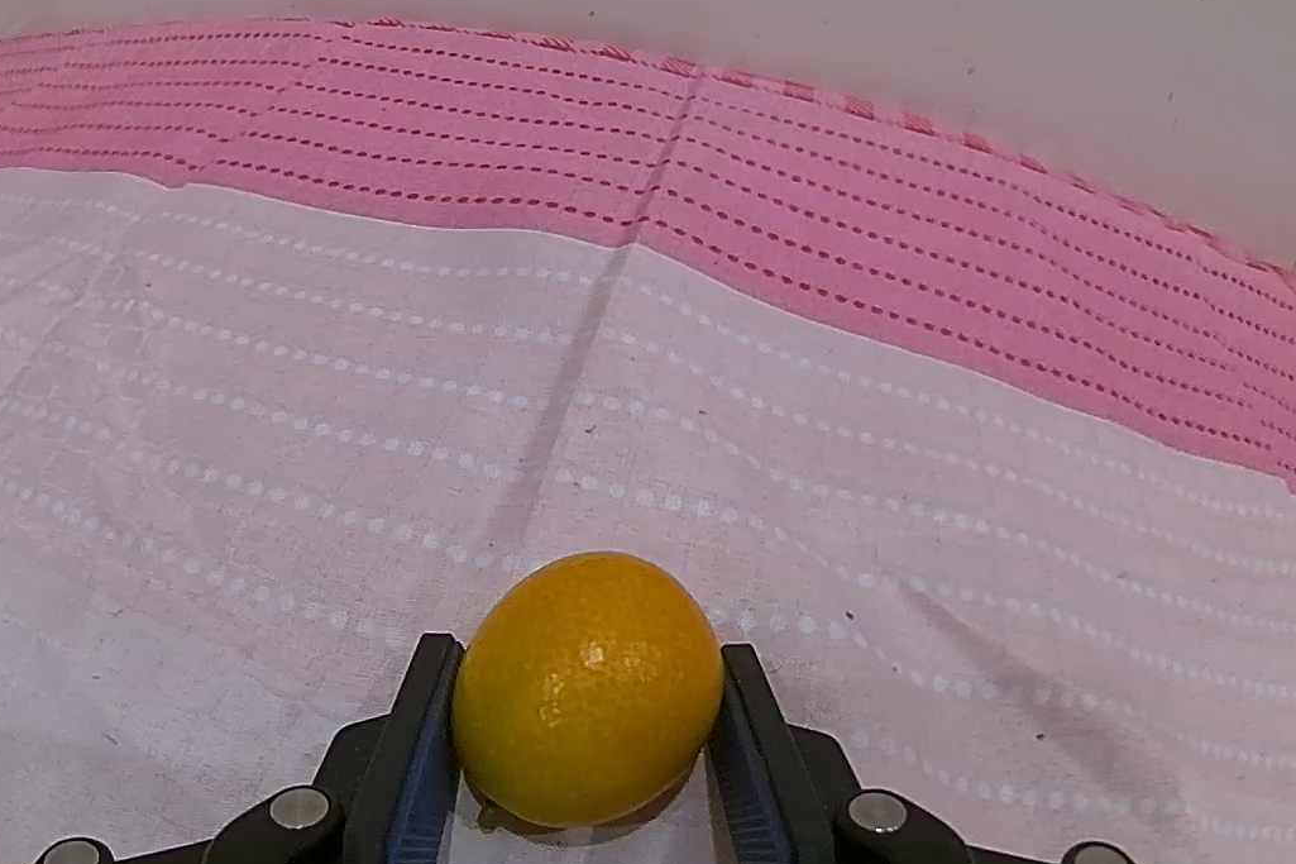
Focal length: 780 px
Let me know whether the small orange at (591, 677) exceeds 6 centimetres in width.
Nope.
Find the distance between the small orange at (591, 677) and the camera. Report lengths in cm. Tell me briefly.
The small orange at (591, 677) is at a depth of 9.3 centimetres.
